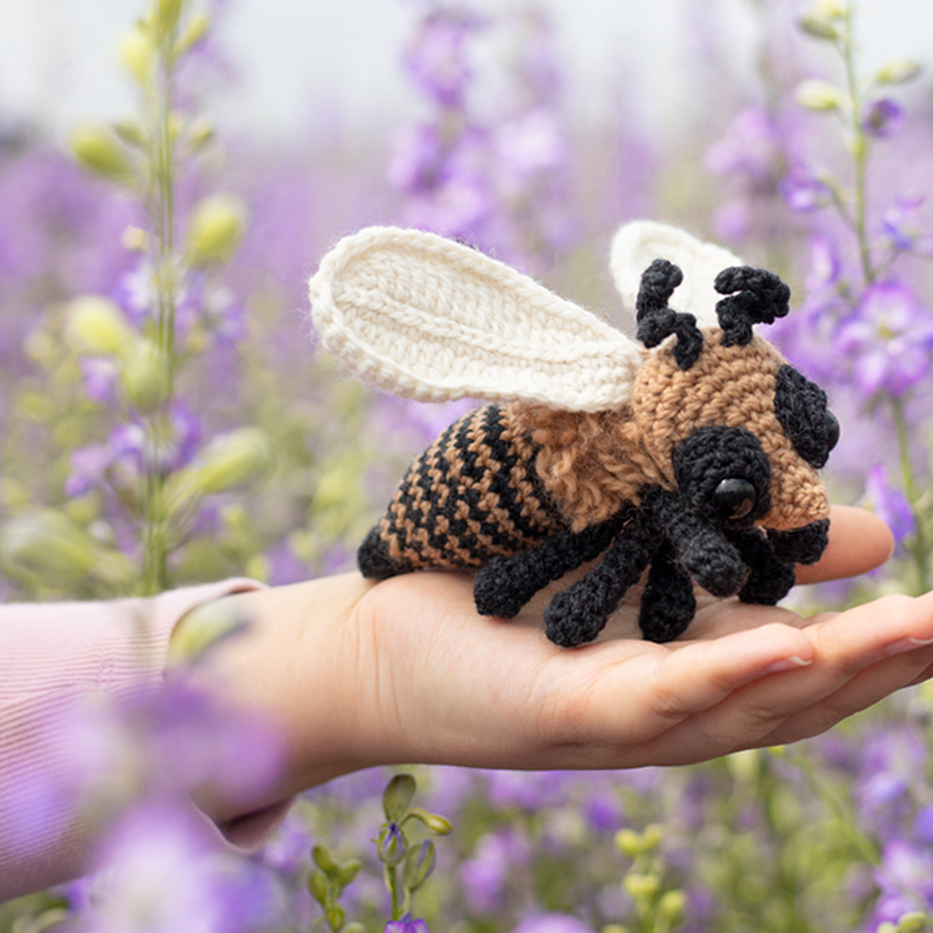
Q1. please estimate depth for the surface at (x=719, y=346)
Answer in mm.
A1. That's 392 mm.

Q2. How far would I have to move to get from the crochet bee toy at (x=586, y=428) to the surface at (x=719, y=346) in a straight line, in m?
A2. Roughly 0.038 m in a straight line.

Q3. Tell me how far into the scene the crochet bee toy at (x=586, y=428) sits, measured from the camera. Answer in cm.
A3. It's roughly 39.8 cm from the lens.

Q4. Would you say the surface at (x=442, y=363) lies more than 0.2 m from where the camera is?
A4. Yes

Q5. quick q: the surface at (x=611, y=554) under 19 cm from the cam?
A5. No

